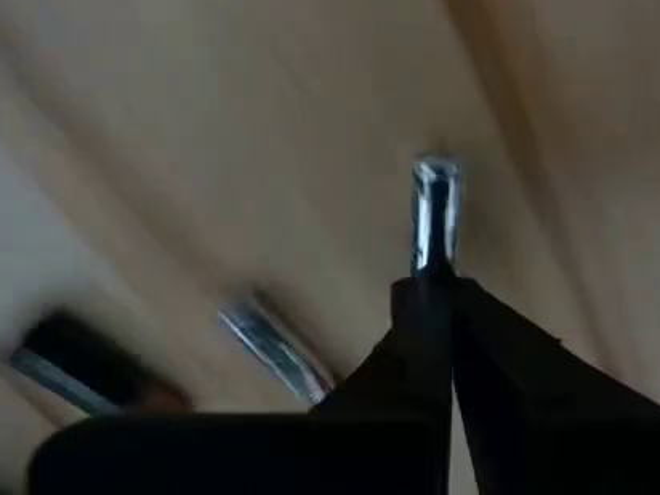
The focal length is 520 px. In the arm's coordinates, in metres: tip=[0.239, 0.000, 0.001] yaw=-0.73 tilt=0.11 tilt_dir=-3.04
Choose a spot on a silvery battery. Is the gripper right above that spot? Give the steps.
Silvery battery: at (434, 213)
Spot straight below the gripper: (448, 279)
Error right in the image ≈ -0.003 m
Error up in the image ≈ 0.019 m
Image right, in the arm's axes = (cos(yaw), sin(yaw)) = (cos(-0.73), sin(-0.73)) = (0.745, -0.667)
Image up, in the arm's axes = (-sin(yaw), cos(yaw)) = (0.667, 0.745)
Move = error right * image right + error up * image up = -0.003 * (0.745, -0.667) + 0.019 * (0.667, 0.745) = (0.010, 0.016) m
Goal = tip + move = (0.239, 0.000) + (0.010, 0.016) = (0.249, 0.016) m
Length of the move = sqrt(0.010^2 + 0.016^2) = 0.019 m
Lined up (within 0.02 m)? 0.019 < 0.02, so yes
